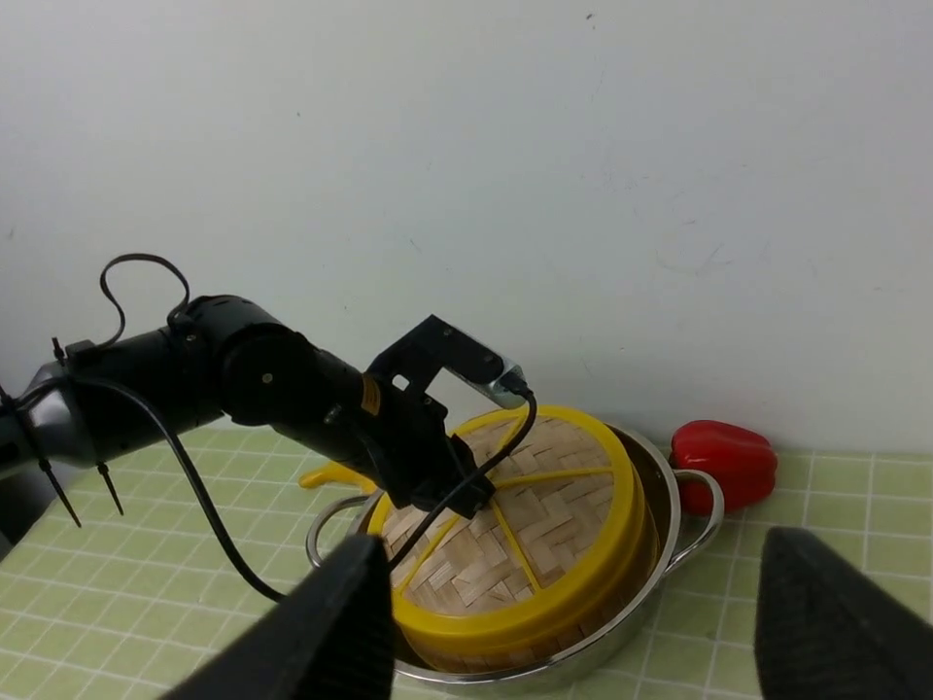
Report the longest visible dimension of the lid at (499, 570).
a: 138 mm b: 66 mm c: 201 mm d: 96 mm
c
